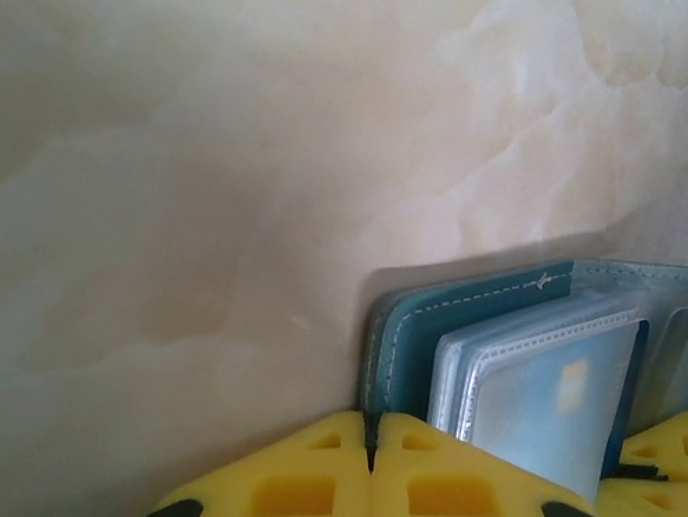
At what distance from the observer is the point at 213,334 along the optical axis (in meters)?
0.073

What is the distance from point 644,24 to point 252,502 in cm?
12.4

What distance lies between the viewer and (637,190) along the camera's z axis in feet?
0.450

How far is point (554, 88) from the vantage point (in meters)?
0.104

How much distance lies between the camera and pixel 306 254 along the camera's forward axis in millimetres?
79

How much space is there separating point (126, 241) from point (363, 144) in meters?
0.035

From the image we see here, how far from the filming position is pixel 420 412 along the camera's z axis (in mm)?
94

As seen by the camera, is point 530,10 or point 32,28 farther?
point 530,10

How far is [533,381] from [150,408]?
0.067 meters

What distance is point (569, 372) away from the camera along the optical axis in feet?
0.349

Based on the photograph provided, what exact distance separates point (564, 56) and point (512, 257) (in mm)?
41

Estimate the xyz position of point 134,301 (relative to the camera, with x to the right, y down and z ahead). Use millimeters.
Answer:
(-25, 5, 66)

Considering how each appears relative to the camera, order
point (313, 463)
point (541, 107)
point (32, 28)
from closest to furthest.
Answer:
point (32, 28) → point (313, 463) → point (541, 107)

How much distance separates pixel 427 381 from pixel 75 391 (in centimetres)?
5.4

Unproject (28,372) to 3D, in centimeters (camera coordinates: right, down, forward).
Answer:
(-3.4, 1.2, 6.1)

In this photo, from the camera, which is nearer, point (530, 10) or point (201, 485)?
point (201, 485)

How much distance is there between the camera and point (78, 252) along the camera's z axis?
0.060 m

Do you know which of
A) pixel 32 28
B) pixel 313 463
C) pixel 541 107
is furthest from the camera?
pixel 541 107

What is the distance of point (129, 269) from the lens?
0.064m

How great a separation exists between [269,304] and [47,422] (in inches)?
1.17

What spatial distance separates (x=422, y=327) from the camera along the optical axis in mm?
90

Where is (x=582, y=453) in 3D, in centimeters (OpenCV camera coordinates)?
(5.2, 4.3, 11.7)

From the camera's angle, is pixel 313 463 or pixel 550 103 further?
pixel 550 103
